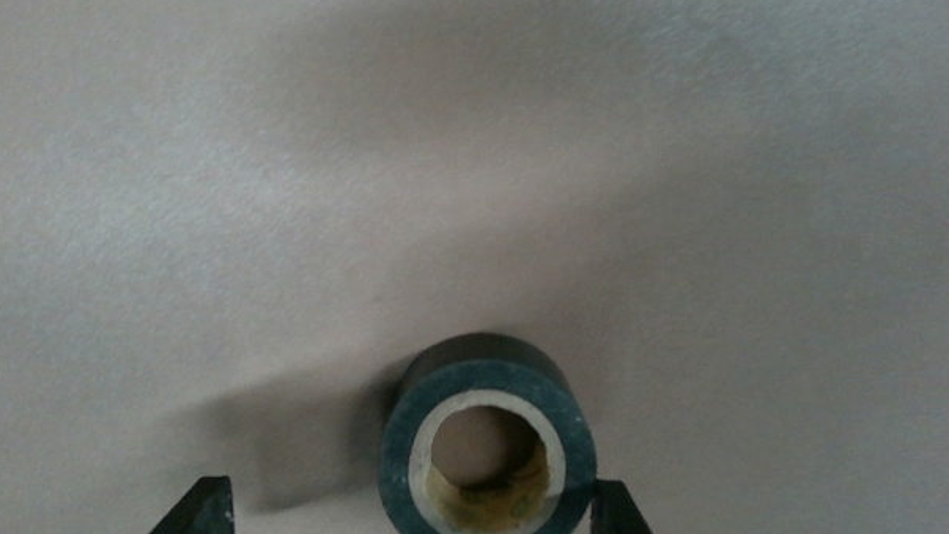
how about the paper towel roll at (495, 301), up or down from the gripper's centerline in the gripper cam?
No paper towel roll visible.

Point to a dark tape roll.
(485, 451)

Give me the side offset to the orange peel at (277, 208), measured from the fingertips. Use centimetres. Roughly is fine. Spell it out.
Not in this picture.

